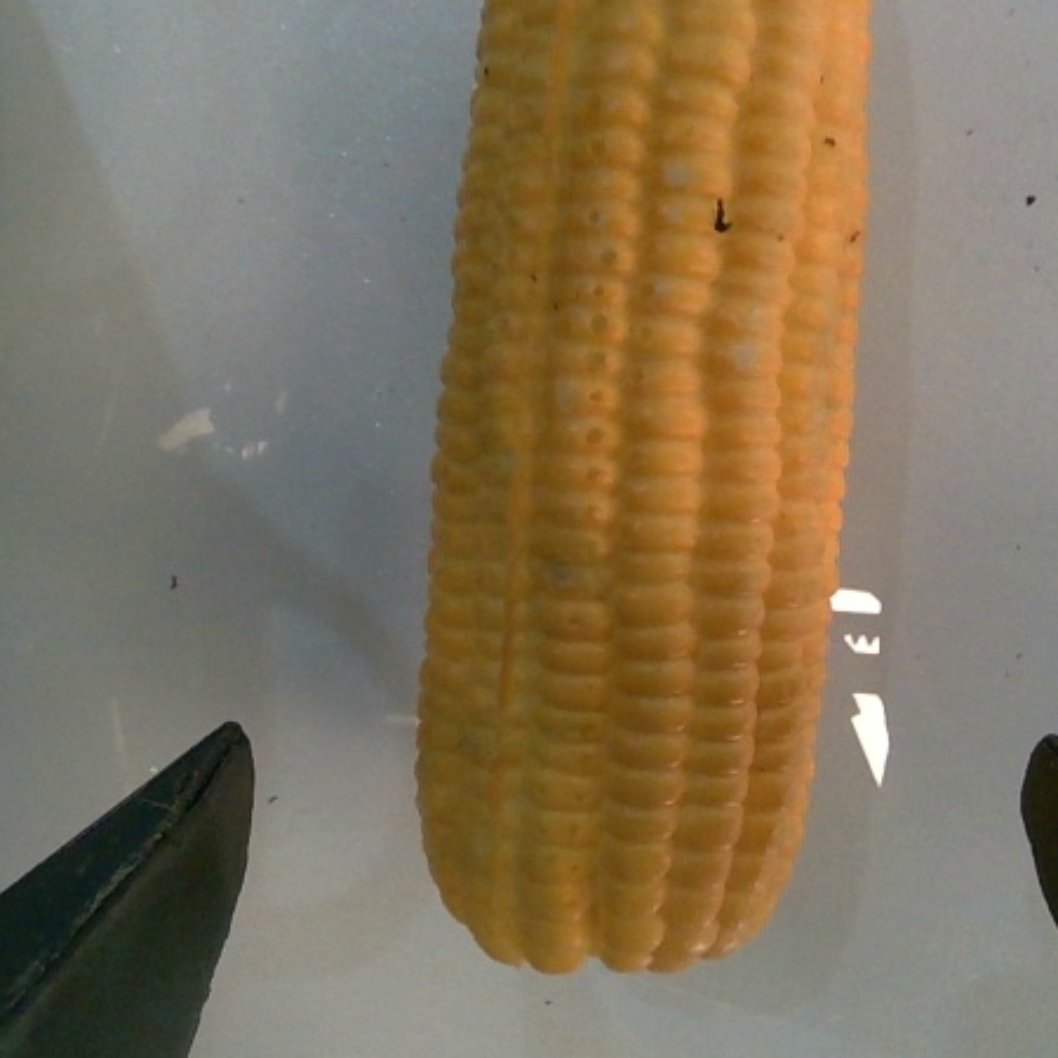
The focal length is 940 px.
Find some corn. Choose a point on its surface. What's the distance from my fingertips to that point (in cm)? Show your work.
Where the fingertips would meet: pixel (633, 764), depth: about 10.0 cm
Corn: pixel (645, 403), depth: about 9.5 cm
Ahead = object depth - fingertip depth = 9.5 - 10.0 = -0.5 cm
Right of the fingertips: about 0.1 cm
Down from the fingertips: about -3.8 cm
Total distance = sqrt(ahead^2 + right^2 + down^2) = sqrt((-0.5)^2 + 0.1^2 + (-3.8)^2) = 3.8 cm
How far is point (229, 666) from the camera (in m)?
0.162
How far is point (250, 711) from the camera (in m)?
0.162
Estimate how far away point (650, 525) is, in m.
0.096
